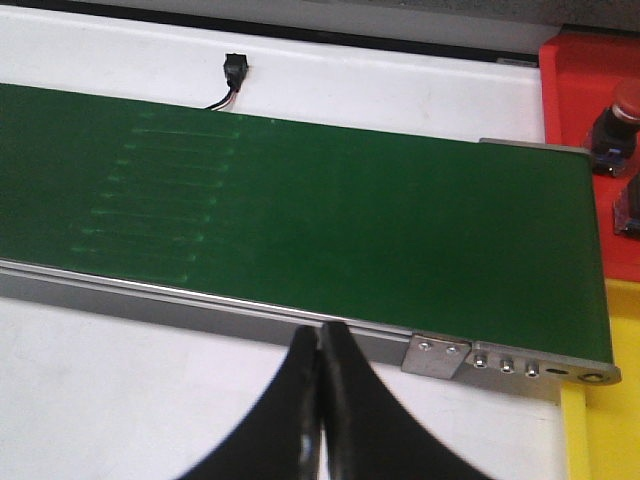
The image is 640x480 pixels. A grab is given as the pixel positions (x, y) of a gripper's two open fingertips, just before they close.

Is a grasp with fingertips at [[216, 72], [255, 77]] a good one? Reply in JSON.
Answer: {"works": true}

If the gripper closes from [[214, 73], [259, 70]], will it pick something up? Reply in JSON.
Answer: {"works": true}

